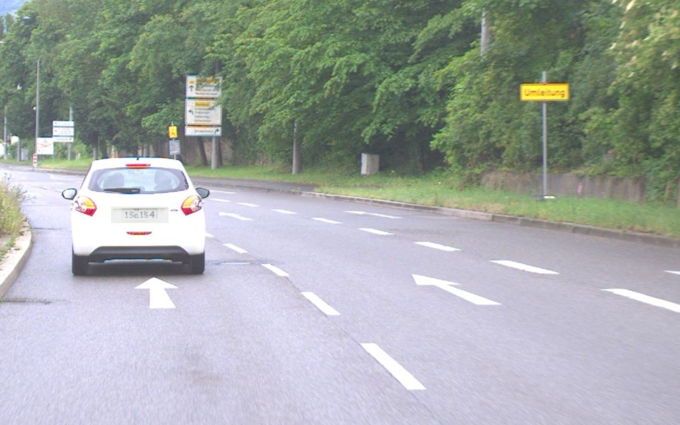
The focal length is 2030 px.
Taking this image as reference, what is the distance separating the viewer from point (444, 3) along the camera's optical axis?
69.6 meters

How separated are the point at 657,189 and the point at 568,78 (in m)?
7.51

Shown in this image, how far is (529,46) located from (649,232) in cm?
1927

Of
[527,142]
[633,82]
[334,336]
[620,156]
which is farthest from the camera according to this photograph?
[527,142]

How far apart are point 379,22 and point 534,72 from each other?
21.0 meters

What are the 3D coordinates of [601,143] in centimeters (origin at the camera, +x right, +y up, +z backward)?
(597, 157, -4660)

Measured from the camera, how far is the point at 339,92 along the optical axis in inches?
2762

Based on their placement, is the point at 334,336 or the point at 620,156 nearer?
the point at 334,336

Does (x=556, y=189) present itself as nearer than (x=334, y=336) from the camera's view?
No

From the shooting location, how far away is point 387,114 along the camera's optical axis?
70.4 metres

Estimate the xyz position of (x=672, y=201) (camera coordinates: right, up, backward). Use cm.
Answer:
(637, 21, -3915)

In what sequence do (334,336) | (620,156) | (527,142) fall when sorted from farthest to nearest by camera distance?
(527,142) > (620,156) > (334,336)

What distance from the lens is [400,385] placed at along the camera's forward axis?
13461 millimetres

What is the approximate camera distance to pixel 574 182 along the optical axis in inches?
1855

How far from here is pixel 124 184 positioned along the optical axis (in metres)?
24.5

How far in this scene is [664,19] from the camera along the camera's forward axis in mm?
32356

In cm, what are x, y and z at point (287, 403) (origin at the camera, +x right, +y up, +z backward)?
(-33, -119, -1273)

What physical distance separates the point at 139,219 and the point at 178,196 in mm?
544

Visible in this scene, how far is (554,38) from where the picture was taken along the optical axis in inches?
1923

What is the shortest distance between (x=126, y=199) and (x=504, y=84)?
26.4 m

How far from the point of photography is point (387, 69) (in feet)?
226

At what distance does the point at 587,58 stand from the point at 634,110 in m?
4.62

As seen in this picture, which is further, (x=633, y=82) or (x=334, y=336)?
(x=633, y=82)
